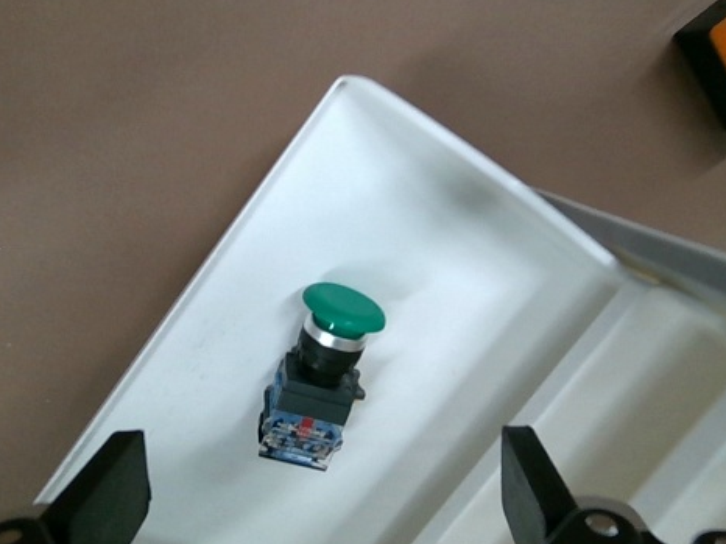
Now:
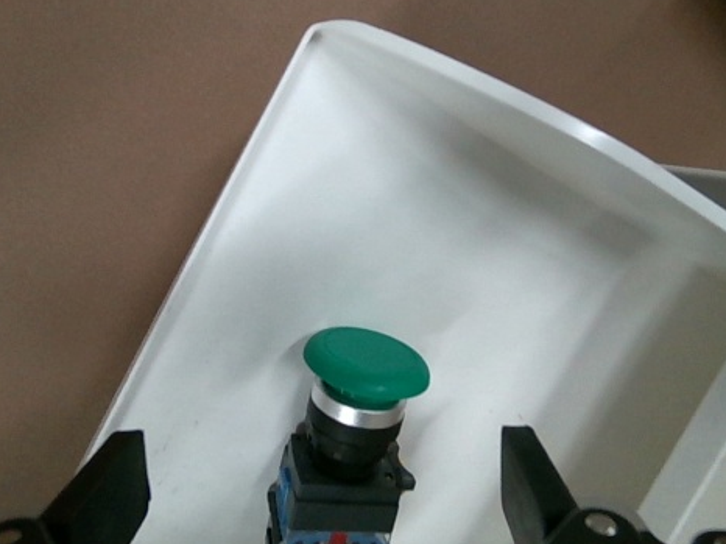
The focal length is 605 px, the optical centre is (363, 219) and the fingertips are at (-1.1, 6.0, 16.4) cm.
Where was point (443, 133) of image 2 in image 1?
[426, 165]
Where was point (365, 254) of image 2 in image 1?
[356, 237]
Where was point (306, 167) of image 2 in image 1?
[324, 172]
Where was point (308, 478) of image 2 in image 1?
[293, 378]
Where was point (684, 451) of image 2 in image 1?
[541, 394]
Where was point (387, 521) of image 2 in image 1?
[342, 417]
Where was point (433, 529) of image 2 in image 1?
[374, 433]
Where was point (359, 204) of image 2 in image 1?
[357, 203]
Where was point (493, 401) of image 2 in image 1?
[435, 356]
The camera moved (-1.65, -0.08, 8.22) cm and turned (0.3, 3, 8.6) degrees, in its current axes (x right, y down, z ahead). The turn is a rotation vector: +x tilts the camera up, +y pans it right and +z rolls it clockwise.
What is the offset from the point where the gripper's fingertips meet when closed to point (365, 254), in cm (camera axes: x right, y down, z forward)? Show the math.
Same point in image 1: (356, 237)
Lens distortion: small
Without the rotation = (356, 237) rotated by (-0.3, -3, -8.6) degrees = (327, 243)
Shift in x = 327 − 365 = -38 px
Pixels from centre = 327 − 363 = -36 px
Depth = (focal length × move right − pixels from centre × move ahead) / shift = (605 × (-1.65) − (-36) × 8.22) / (-38) = (-998.25 − (-295.92)) / (-38) = -702.33 / (-38) = 18.5 cm
Right of the camera = (x − centre x) × depth / focal length = (365 − 363) × 18.5 / 605 = 0.1 cm
Down from the camera = (y − centre y) × depth / focal length = (254 − 219) × 18.5 / 605 = 1.1 cm
From the fingertips = (right, down, depth) − fingertips = (0.1, 1.1, 18.5) − (-1.1, 6.0, 16.4) = (1.2, -4.9, 2.1) cm
Is that point where the fingertips would close? no
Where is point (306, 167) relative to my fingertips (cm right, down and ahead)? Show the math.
Same point in image 1: (324, 172)
Lens distortion: small
Without the rotation = (324, 172) rotated by (-0.3, -3, -8.6) degrees = (286, 184)
Shift in x = 286 − 306 = -20 px
Pixels from centre = 286 − 363 = -77 px
Depth = (focal length × move right − pixels from centre × move ahead) / shift = (605 × (-1.65) − (-77) × 8.22) / (-20) = (-998.25 − (-632.94)) / (-20) = -365.31 / (-20) = 18.3 cm
Right of the camera = (x − centre x) × depth / focal length = (306 − 363) × 18.3 / 605 = -1.7 cm
Down from the camera = (y − centre y) × depth / focal length = (167 − 219) × 18.3 / 605 = -1.6 cm
From the fingertips = (right, down, depth) − fingertips = (-1.7, -1.6, 18.3) − (-1.1, 6.0, 16.4) = (-0.6, -7.6, 1.9) cm
Is that point where the fingertips would close? no
